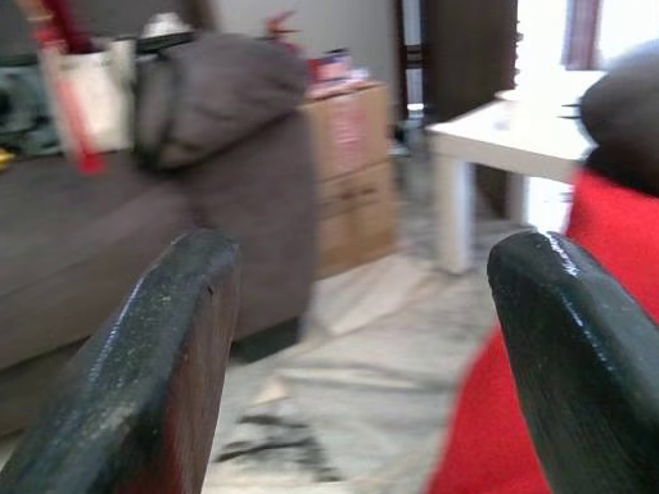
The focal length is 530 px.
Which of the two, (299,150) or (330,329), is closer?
(299,150)

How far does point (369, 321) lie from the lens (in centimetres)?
104.2

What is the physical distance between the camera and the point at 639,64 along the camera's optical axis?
47.8cm

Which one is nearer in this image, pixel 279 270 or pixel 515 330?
pixel 515 330

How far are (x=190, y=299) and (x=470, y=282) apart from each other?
108.7 cm

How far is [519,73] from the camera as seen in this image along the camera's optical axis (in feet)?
3.786

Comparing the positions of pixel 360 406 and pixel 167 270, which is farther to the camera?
pixel 360 406

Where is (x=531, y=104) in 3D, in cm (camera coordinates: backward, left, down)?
(-91.5, -35.9, -25.4)

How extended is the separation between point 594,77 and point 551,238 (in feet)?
1.635

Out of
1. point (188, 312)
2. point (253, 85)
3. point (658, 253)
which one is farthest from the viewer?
point (253, 85)

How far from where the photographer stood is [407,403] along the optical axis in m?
0.863

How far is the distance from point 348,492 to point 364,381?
0.196m

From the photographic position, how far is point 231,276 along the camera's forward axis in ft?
0.315

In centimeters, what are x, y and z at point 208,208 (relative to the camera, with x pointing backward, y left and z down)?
(-81.0, 18.8, -6.1)

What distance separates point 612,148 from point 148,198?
0.603m

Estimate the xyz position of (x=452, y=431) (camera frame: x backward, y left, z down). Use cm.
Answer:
(-51.3, -11.9, 17.8)

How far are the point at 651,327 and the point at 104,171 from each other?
0.822 m

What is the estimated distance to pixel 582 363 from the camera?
0.221 feet

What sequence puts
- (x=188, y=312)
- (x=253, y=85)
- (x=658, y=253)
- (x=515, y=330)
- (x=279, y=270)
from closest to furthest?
(x=188, y=312) → (x=515, y=330) → (x=658, y=253) → (x=253, y=85) → (x=279, y=270)

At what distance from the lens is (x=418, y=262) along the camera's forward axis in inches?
47.06

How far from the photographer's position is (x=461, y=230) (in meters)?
1.077

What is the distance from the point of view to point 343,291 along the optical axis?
113.4cm

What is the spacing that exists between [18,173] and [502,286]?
2.805 feet
